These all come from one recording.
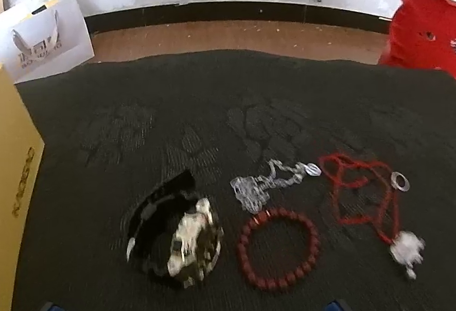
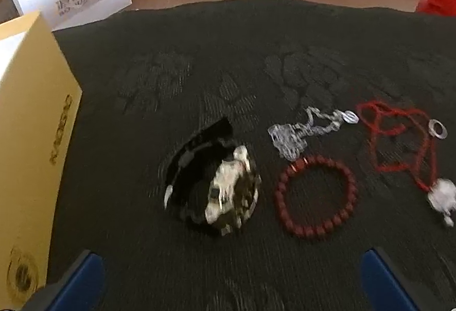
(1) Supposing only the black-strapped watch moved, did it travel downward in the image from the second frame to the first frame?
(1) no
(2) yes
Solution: (2)
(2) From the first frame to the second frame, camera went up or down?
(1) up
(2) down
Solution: (2)
